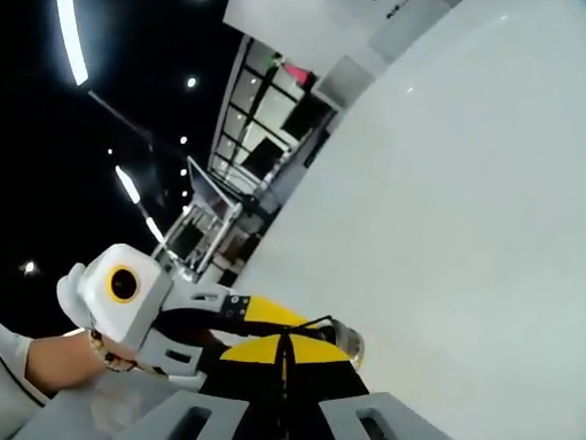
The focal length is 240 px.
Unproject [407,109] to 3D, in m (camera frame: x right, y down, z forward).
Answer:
(0.181, -0.171, 0.321)

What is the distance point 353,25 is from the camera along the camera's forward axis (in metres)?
1.724

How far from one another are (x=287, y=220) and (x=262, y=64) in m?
3.445

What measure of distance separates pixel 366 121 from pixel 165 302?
21.35 inches

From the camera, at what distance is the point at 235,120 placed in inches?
164.95

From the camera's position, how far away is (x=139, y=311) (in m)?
0.139

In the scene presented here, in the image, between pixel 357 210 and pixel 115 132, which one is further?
pixel 115 132

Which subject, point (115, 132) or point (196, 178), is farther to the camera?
point (115, 132)

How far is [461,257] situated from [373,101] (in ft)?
2.108

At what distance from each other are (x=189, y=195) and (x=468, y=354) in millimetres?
5650

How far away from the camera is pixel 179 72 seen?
2.608 metres

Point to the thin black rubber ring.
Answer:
[315,323]

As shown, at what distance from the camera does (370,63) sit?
1.960 m

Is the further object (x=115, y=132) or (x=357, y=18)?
(x=115, y=132)

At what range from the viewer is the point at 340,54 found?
1989 millimetres

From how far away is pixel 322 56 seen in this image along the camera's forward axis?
206.4cm

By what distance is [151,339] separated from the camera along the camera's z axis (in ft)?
0.470

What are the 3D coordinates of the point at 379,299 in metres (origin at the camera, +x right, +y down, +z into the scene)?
(0.056, 0.051, 0.145)
